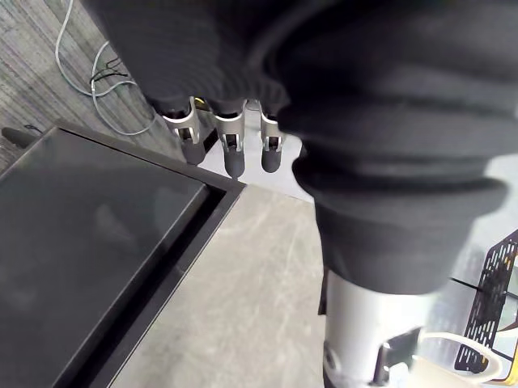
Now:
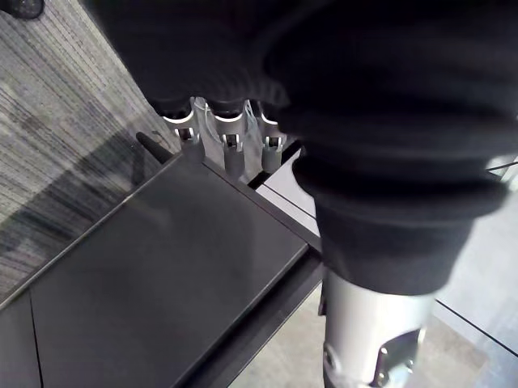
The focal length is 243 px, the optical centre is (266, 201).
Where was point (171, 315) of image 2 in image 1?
[16, 342]
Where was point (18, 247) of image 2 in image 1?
out of view
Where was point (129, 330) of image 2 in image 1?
out of view
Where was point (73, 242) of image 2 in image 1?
out of view
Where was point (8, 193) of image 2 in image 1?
out of view
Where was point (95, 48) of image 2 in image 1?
out of view
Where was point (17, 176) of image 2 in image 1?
out of view
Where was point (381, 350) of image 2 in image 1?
on the gripper
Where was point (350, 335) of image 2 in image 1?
on the gripper
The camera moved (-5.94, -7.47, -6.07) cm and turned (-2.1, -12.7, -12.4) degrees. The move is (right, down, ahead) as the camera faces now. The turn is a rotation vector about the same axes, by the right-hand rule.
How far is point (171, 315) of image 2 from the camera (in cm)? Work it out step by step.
Same point in image 1: (16, 342)
Lens distortion: too large to triangulate
Estimated depth: about 30.0 cm
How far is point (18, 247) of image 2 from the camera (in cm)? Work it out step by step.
Same point in image 1: out of view, so can't triangulate
Estimated depth: about 61.7 cm
